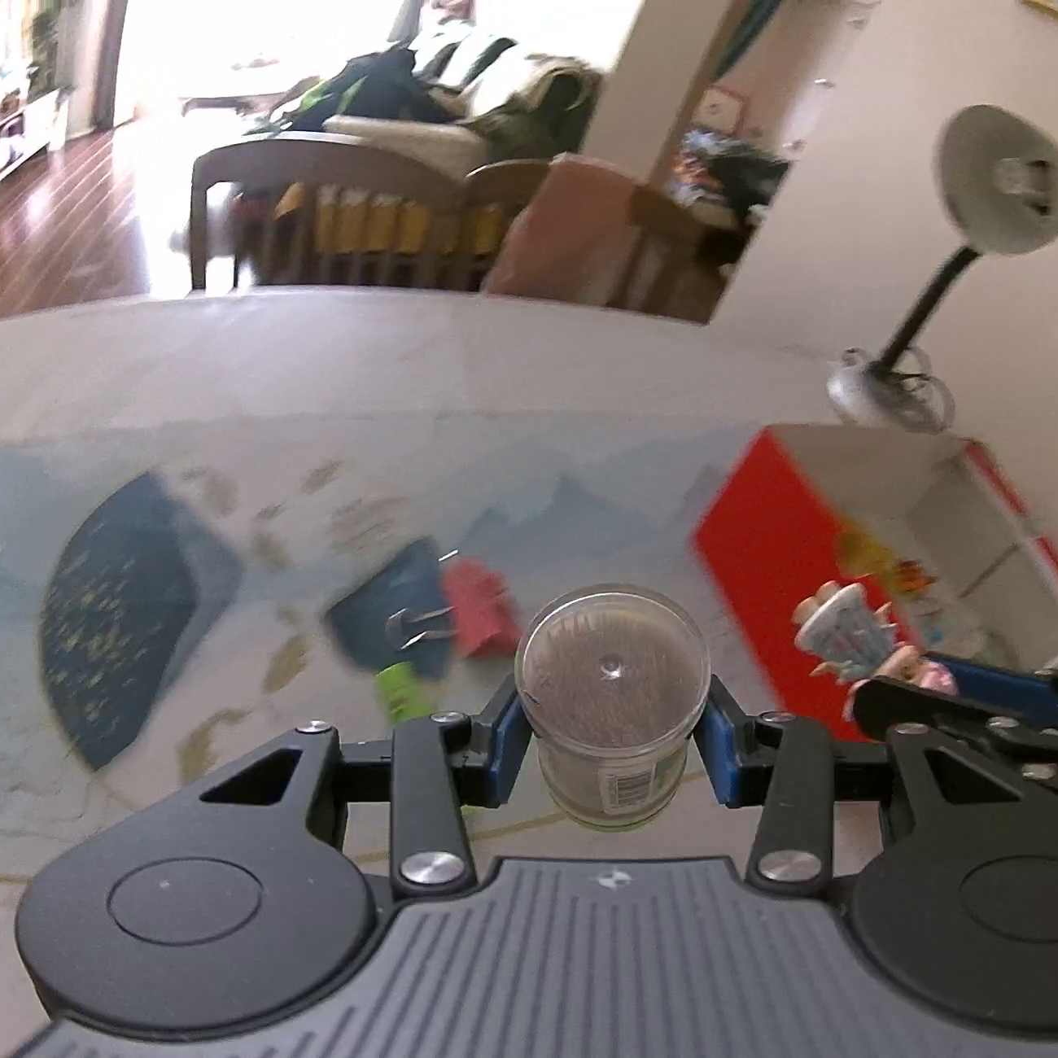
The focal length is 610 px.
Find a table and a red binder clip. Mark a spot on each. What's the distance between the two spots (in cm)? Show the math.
Table: pixel (375, 367), depth ≈ 43.1 cm
Red binder clip: pixel (477, 607), depth ≈ 30.6 cm
Gap in the image plane ≈ 20.2 cm
Depth gap = 43.1 - 30.6 = 12.5 cm
Distance = √(gap in the image plane² + depth gap²) = √(20.2² + 12.5²) = 23.8 cm
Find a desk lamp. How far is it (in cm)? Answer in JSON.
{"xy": [1002, 188], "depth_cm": 39.0}
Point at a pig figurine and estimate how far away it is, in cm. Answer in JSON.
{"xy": [851, 631], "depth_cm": 18.2}
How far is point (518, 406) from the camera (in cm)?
45.7
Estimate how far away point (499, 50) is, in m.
1.953
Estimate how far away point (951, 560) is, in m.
0.509
